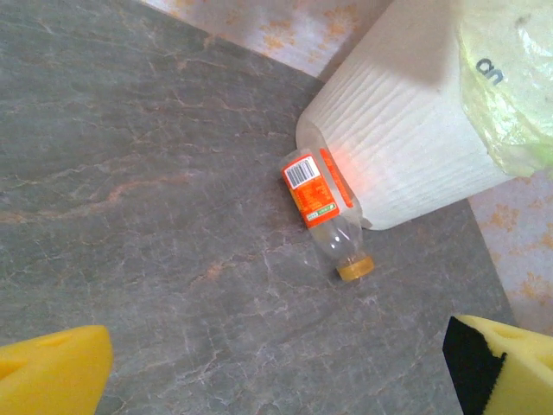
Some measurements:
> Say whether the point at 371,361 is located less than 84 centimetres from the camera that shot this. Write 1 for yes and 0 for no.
1
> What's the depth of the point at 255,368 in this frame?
roughly 30.3 centimetres
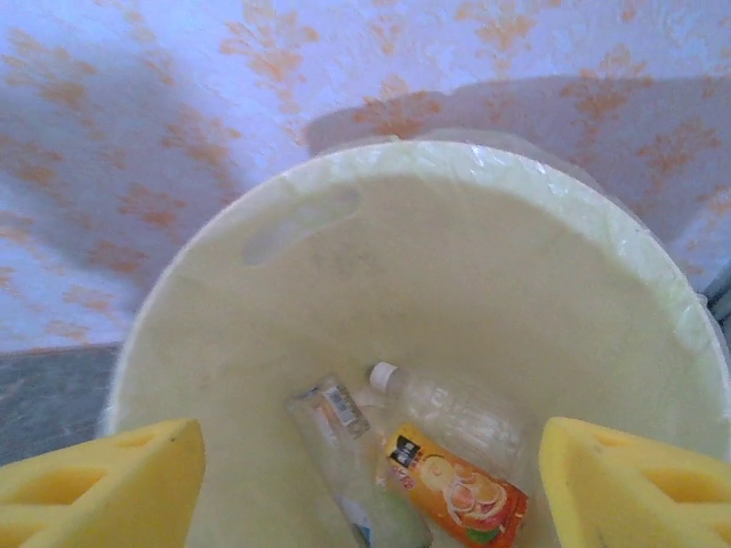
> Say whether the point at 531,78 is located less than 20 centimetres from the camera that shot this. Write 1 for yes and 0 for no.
0
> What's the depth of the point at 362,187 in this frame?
roughly 29.3 centimetres
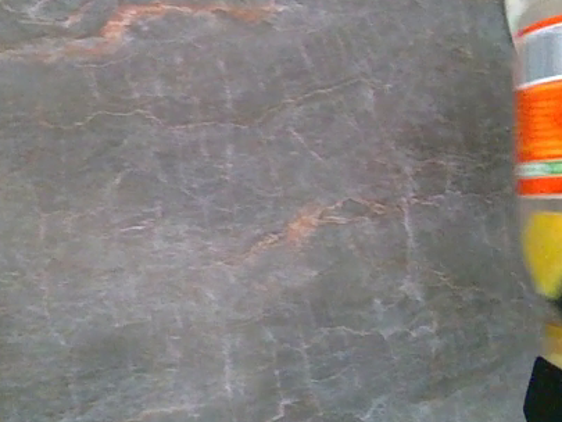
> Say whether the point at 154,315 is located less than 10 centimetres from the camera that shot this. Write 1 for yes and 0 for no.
0
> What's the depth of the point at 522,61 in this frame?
roughly 26.9 centimetres
